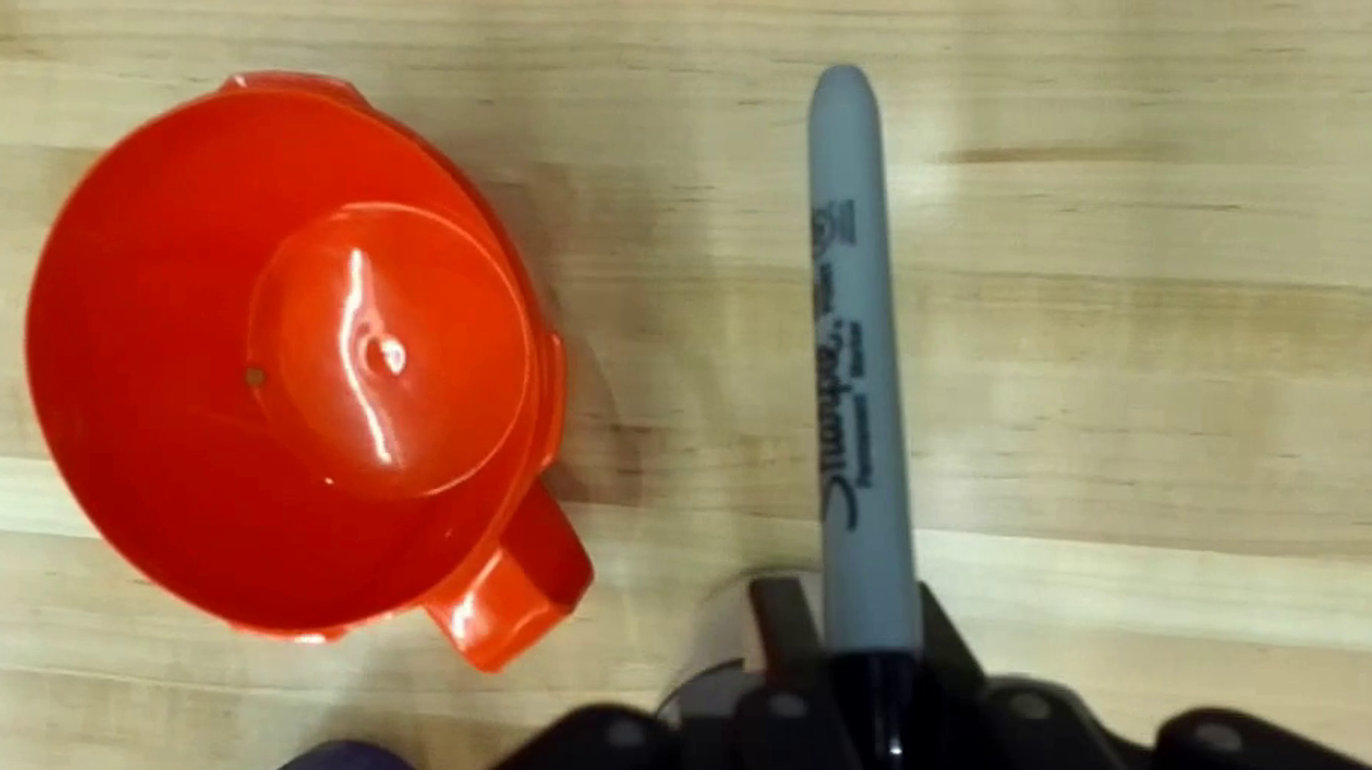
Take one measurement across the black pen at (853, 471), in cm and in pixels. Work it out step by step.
Physical size ~ 1.3 cm
Edges: (820, 474), (906, 468)
Apparent size = sqrt((906 - 820)**2 + (474 - 468)**2) = 86 px
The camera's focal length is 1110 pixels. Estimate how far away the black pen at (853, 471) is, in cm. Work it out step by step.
Distance = focal length * physical size / apparent size = 1110 * 1.3 / 86 = 16.8 cm
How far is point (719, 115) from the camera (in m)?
0.326
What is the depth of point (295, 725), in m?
0.395
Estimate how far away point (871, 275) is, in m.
0.172
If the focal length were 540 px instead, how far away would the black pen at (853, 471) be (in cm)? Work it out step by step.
Distance = focal length * physical size / apparent size = 540 * 1.3 / 86 = 8.2 cm
